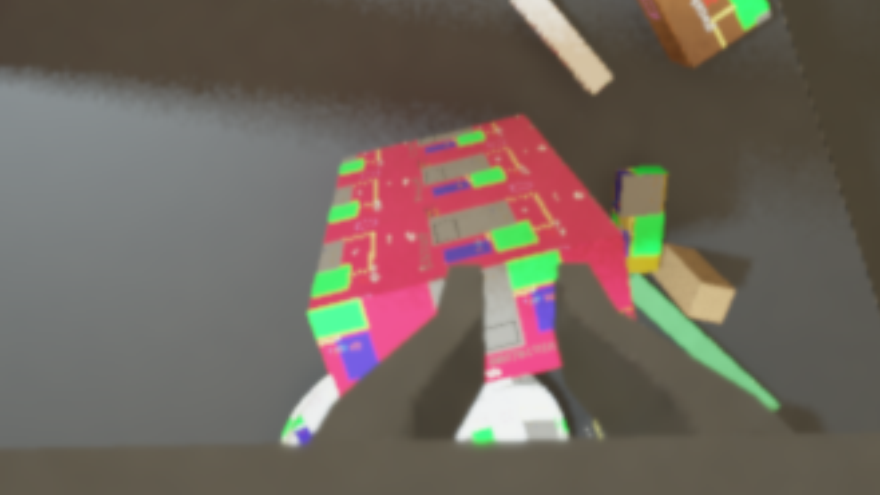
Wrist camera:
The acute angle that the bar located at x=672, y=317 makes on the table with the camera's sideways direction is 43 degrees.
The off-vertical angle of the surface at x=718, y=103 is 90 degrees.
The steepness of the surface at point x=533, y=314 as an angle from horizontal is 0 degrees.
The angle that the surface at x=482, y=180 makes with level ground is 90 degrees.
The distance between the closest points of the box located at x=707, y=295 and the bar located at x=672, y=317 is 7 mm.
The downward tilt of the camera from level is 65 degrees.
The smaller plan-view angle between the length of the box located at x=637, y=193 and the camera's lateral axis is 88 degrees.
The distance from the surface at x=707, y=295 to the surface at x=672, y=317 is 77 mm.
